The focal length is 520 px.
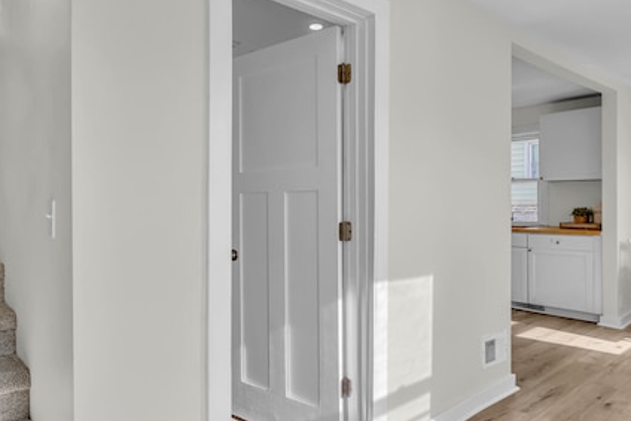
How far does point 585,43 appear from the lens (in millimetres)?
3837

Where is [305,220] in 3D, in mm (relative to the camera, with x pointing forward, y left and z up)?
(2567, 53, -52)

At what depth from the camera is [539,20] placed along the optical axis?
130 inches

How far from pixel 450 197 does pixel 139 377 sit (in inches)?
75.5

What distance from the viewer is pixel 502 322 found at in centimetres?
332

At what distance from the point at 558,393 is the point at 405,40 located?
2.41 metres

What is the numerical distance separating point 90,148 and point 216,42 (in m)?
0.57

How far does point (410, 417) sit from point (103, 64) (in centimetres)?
210

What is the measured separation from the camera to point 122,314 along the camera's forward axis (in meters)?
1.47

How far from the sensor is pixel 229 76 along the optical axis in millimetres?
1732

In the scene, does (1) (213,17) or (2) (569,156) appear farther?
(2) (569,156)

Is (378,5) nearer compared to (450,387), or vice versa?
(378,5)

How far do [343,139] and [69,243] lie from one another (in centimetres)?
138

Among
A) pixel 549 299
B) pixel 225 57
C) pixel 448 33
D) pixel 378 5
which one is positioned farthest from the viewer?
pixel 549 299

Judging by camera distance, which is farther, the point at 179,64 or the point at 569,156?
the point at 569,156

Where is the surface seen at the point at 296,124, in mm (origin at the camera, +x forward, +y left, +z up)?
(2581, 98, 428)

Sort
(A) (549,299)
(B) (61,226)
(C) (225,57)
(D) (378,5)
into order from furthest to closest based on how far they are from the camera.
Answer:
1. (A) (549,299)
2. (D) (378,5)
3. (C) (225,57)
4. (B) (61,226)

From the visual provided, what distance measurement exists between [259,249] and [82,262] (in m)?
1.46

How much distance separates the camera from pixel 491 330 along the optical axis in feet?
10.6

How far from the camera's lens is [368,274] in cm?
236

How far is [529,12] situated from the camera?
125 inches

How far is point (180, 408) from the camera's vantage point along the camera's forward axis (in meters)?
1.61

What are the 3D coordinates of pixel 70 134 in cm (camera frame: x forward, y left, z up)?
(137, 67, 21)
